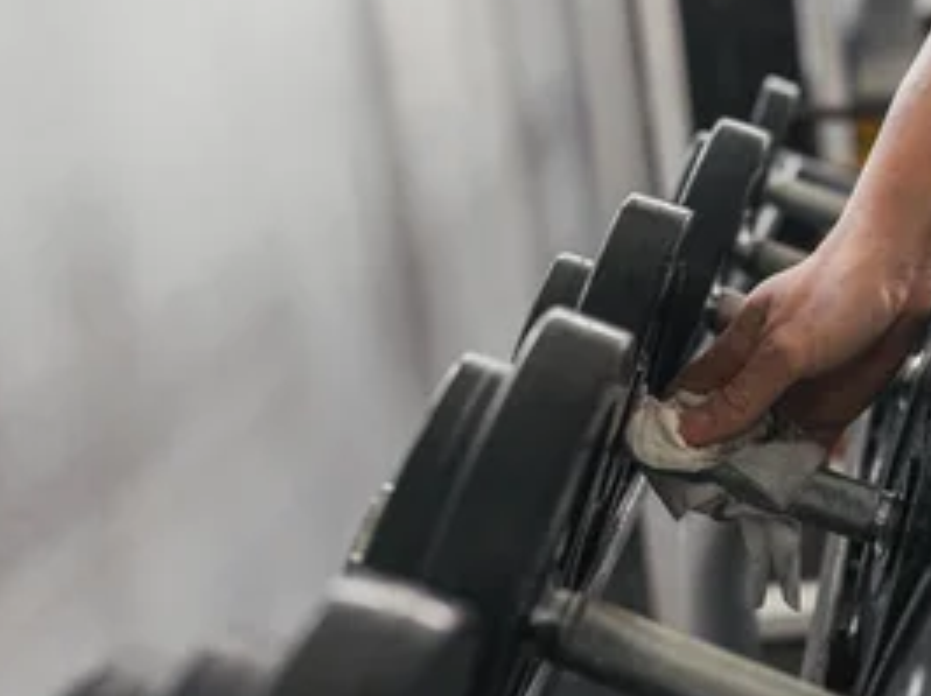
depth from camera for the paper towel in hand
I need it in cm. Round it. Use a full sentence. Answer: The paper towel in hand appears at a camera distance of 147cm.
